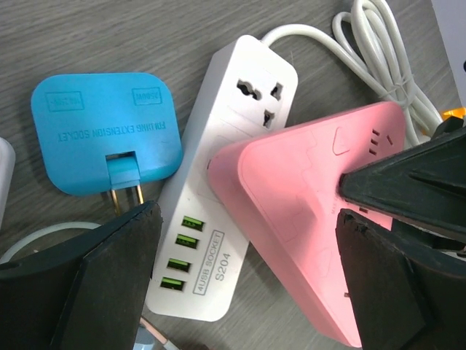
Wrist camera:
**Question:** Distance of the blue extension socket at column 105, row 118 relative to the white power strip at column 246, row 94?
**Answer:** Approx. 7.8 centimeters.

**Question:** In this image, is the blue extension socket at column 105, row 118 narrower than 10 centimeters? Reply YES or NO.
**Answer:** YES.

